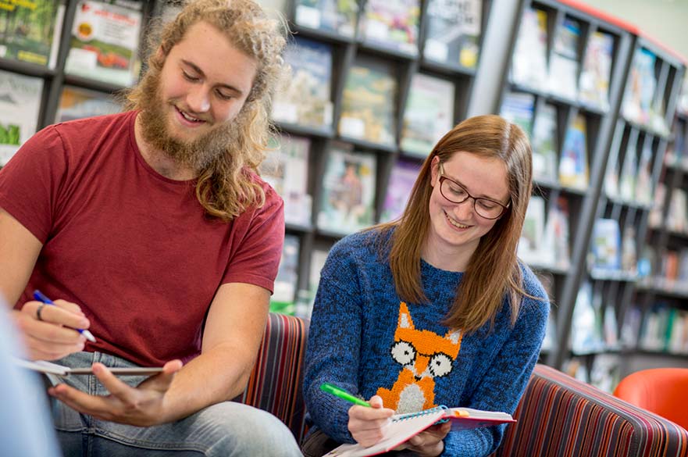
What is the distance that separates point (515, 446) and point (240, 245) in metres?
1.02

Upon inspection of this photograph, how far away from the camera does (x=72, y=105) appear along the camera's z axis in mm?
3068

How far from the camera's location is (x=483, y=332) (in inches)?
76.0

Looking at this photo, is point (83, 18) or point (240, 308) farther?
point (83, 18)

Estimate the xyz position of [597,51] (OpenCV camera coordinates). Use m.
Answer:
(1.49, -1.04, 4.46)

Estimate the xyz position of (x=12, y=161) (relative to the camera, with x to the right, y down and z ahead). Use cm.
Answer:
(-72, -15, 164)

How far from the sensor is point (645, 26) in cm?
616

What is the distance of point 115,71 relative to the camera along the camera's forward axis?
3.09 m

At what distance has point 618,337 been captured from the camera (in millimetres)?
5098

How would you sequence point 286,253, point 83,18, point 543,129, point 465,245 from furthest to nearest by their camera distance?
1. point 543,129
2. point 286,253
3. point 83,18
4. point 465,245

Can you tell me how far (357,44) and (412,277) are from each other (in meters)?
1.93

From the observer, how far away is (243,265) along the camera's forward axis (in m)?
1.76

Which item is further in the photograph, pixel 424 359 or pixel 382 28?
pixel 382 28

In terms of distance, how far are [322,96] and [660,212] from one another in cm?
346

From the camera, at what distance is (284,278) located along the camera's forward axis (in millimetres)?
3568

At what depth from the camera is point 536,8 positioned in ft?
13.8

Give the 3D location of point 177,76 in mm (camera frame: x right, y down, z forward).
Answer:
(-364, -331, 1653)

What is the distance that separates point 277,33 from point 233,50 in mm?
202

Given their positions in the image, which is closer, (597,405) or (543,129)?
(597,405)

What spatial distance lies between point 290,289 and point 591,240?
6.78 feet

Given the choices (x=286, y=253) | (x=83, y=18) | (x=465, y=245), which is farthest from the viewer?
(x=286, y=253)

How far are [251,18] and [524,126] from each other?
275 centimetres

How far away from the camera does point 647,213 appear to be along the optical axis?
5.18 meters
